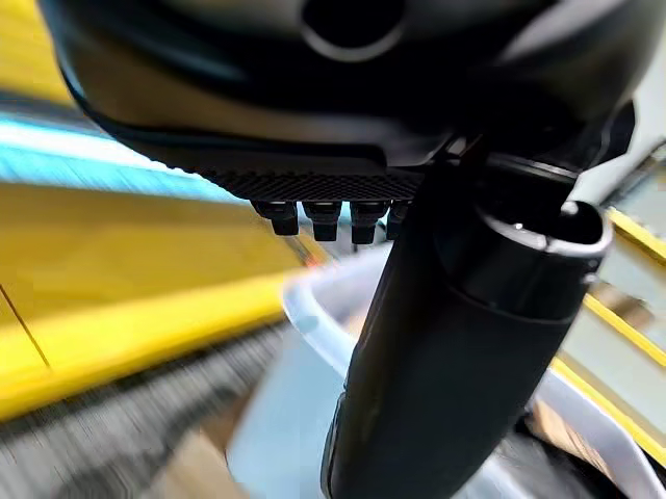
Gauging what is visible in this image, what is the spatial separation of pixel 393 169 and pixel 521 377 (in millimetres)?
50

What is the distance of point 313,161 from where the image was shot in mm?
60

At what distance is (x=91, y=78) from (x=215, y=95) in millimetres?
19

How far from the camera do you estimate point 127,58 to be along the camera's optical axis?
1.78 inches

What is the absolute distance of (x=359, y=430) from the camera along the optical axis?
8.3 centimetres

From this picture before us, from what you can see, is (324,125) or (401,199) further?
(401,199)

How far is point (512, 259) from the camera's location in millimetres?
53

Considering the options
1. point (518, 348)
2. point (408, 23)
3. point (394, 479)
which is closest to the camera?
point (408, 23)

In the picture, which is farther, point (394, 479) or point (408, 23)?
point (394, 479)

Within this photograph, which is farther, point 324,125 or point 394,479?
point 394,479

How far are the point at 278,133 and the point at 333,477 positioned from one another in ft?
0.332

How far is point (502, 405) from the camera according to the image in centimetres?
6.9

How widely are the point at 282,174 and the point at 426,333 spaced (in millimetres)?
44

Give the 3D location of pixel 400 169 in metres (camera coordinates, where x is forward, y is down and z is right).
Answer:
(0.062, -0.018, 0.011)

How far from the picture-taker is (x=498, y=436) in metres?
0.074

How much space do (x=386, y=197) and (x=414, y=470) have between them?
0.071m

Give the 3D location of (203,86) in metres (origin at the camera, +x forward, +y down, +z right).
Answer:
(0.048, -0.027, -0.021)

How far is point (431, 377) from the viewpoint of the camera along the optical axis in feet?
0.220

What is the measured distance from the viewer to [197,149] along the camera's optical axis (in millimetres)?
60

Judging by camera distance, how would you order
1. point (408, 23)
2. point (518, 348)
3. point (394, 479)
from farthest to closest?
point (394, 479)
point (518, 348)
point (408, 23)

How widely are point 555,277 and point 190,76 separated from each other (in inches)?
2.60

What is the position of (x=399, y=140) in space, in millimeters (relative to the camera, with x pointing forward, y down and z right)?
(55, -21, 9)

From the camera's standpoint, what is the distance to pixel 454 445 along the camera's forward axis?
0.076 m
